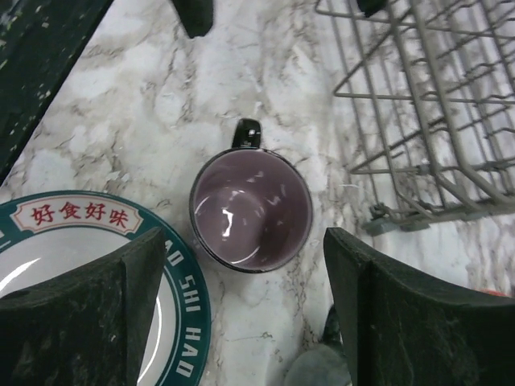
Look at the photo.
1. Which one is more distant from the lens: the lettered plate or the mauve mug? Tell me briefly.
My answer is the mauve mug.
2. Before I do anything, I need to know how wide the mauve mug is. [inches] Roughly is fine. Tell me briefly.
My estimate is 3 in.
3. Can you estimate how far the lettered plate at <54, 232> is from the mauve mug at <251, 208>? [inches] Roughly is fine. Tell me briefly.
approx 6 in
